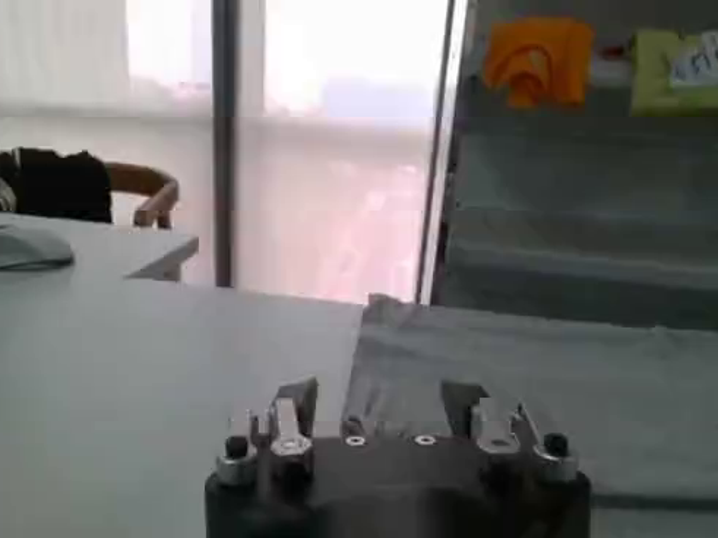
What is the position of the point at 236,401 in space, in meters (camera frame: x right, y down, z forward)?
(-0.082, 0.088, 0.317)

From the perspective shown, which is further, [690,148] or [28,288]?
[690,148]

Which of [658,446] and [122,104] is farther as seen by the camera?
[122,104]

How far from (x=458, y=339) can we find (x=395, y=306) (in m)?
0.081

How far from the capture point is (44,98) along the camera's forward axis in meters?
1.678

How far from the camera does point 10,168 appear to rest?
1.376m

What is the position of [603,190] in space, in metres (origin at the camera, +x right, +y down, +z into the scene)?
(0.654, -0.210, 1.302)

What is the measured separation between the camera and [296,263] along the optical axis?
1.727 metres

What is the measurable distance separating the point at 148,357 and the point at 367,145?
1306 mm

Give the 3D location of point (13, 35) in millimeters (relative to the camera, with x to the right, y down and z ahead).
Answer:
(-1191, -804, 1625)

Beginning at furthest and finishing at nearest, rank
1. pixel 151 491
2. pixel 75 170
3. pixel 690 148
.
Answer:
pixel 75 170 → pixel 690 148 → pixel 151 491

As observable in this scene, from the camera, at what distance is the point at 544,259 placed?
3.184 ft

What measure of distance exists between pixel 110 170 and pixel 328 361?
1492 mm

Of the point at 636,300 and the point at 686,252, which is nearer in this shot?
the point at 686,252

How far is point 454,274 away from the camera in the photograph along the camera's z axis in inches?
54.23

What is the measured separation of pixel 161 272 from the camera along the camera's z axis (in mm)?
587

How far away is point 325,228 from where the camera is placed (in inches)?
65.75

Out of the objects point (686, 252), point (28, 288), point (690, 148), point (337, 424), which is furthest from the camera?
point (690, 148)

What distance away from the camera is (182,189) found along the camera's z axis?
5.616ft

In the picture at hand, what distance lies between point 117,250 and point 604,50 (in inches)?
37.64

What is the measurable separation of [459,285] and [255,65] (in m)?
0.961

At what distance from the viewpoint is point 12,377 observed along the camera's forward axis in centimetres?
32.1

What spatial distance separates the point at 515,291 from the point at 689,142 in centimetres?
57.5
